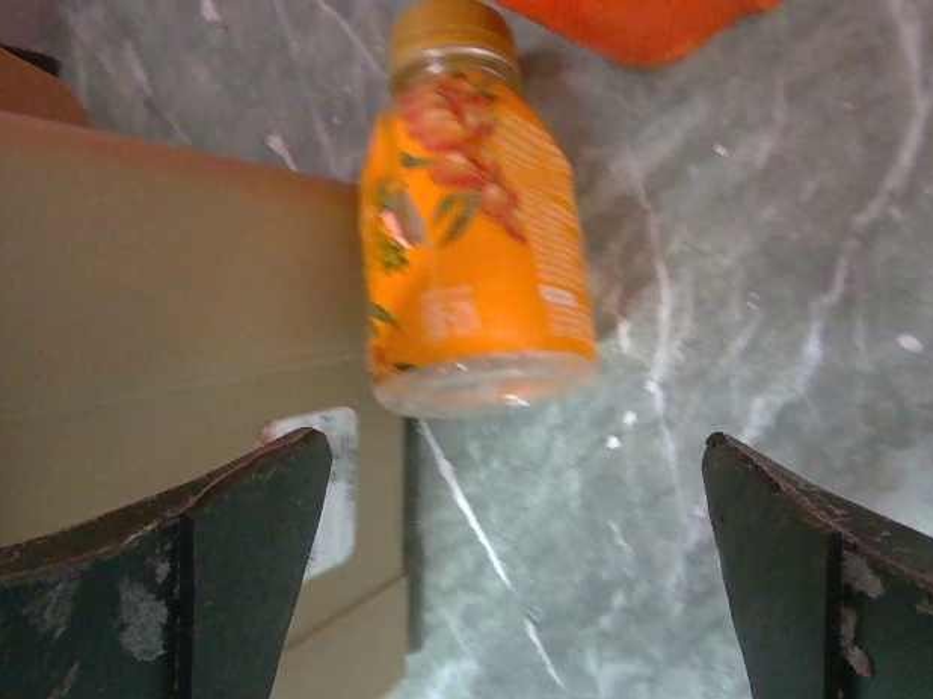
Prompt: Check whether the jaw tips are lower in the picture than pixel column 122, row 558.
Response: no

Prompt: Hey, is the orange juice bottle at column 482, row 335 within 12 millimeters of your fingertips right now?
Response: no

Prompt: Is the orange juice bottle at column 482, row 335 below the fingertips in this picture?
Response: no

